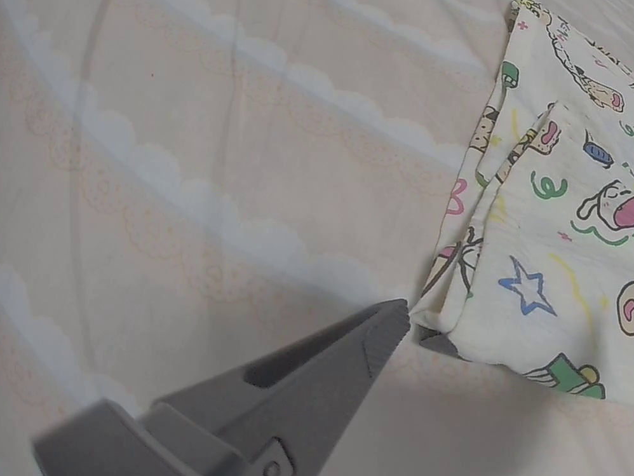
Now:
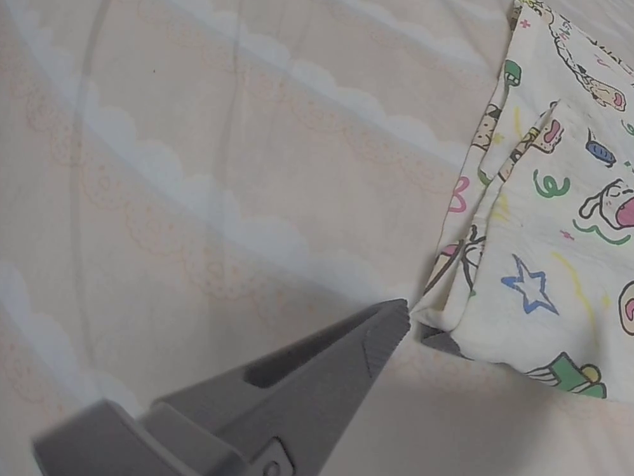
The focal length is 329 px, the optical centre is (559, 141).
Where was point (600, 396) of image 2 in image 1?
[599, 397]
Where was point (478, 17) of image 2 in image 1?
[476, 19]
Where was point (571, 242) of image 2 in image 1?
[569, 243]
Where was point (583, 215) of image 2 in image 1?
[581, 216]
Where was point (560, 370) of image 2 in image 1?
[558, 371]
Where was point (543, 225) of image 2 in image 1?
[540, 227]
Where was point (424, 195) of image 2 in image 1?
[422, 197]
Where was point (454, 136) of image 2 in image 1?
[452, 139]
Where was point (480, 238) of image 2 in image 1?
[477, 239]
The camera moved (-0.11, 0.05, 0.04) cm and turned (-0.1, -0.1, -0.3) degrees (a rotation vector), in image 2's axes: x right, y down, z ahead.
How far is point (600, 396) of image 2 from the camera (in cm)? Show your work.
Match in image 1: (599, 397)
Lens distortion: too large to triangulate
Estimated depth ≈ 11.5 cm
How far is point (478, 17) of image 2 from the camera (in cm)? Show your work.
Match in image 1: (476, 19)
Lens distortion: too large to triangulate
Estimated depth ≈ 25.5 cm
